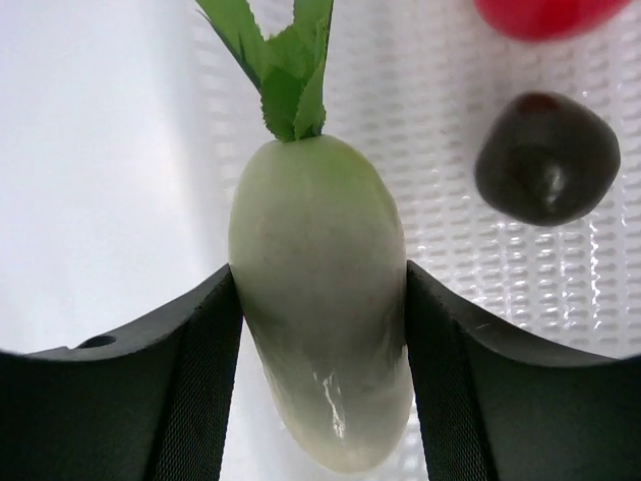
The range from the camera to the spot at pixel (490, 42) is 21.9 centimetres.
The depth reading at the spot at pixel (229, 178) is 28.4 centimetres.
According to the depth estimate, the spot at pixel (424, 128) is 23.6 centimetres from the camera.
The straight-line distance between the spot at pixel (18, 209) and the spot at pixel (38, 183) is 3.4 centimetres.
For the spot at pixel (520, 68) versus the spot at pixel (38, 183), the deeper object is the spot at pixel (38, 183).
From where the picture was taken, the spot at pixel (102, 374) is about 7.2 centimetres away.
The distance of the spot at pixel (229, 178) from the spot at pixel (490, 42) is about 18.5 centimetres.
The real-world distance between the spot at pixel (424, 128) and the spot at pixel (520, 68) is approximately 6.0 centimetres.
